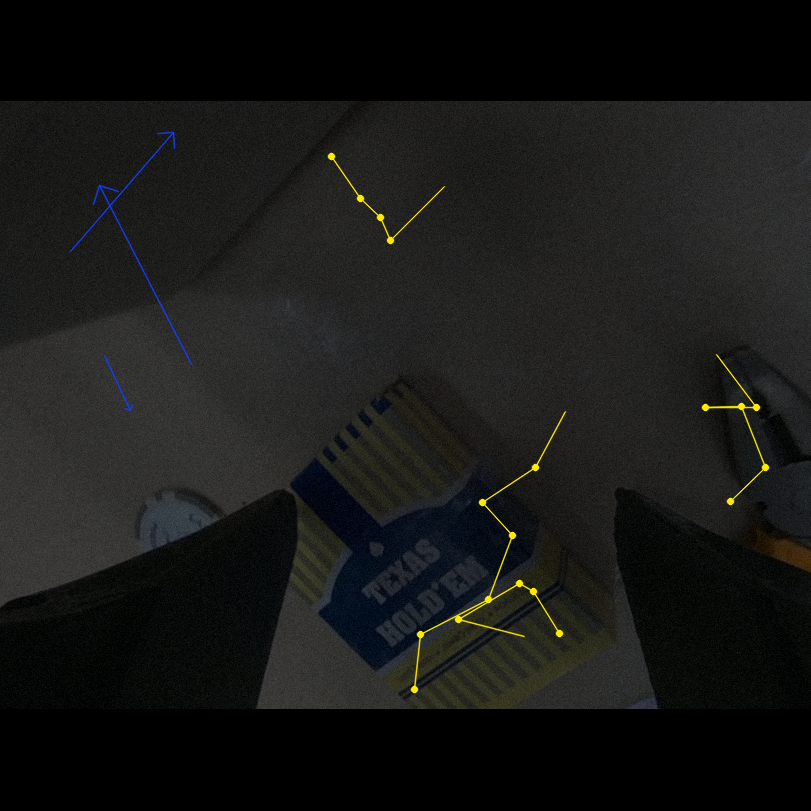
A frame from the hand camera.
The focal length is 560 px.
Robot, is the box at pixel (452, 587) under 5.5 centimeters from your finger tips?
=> yes
